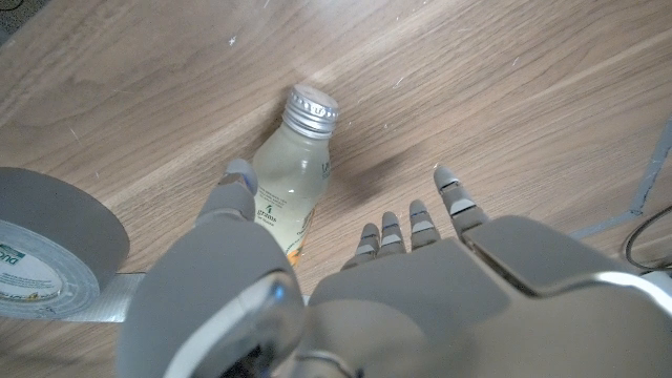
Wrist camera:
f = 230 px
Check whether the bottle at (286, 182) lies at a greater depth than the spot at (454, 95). No.
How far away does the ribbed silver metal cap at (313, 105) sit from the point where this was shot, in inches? About 5.8 in.
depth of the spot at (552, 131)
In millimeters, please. Its depth is about 235 mm.
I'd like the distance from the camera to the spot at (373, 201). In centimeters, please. The spot at (373, 201) sits about 26.0 cm away.
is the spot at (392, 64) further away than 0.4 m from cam No.
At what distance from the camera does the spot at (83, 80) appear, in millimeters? Close to 168 mm.
